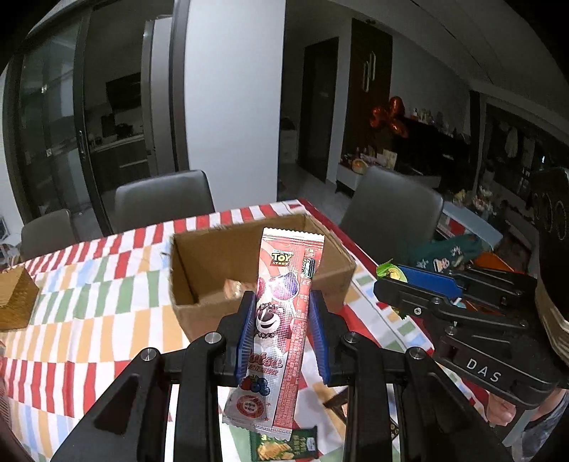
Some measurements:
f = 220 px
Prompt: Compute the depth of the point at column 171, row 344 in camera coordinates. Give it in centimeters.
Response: 30.5 centimeters

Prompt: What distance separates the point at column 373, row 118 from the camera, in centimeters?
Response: 211.4 centimeters

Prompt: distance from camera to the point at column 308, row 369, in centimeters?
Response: 29.2 centimeters

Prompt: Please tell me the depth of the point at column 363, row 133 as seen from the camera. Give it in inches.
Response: 90.0 inches

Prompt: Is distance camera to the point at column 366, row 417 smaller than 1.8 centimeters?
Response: no

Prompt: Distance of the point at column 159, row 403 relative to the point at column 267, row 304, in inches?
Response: 3.0 inches

